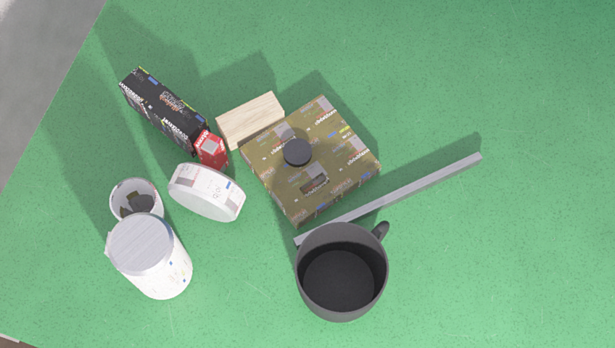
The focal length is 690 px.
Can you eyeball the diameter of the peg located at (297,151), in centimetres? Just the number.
3

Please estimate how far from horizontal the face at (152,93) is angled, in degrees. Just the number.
0

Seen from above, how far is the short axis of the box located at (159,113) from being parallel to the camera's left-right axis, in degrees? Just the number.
49

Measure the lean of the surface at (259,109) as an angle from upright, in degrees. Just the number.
90

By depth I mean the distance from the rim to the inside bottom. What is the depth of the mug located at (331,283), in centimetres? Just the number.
8

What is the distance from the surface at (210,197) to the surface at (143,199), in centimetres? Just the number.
10

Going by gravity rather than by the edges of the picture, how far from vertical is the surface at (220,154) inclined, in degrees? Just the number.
0

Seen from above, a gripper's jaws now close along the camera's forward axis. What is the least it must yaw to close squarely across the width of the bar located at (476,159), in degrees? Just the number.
26

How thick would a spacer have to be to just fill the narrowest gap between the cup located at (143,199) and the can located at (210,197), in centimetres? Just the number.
1

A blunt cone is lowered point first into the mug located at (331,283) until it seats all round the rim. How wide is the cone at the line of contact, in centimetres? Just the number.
9

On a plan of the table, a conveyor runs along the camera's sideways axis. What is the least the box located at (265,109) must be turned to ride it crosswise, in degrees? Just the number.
62

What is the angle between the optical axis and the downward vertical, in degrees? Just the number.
21

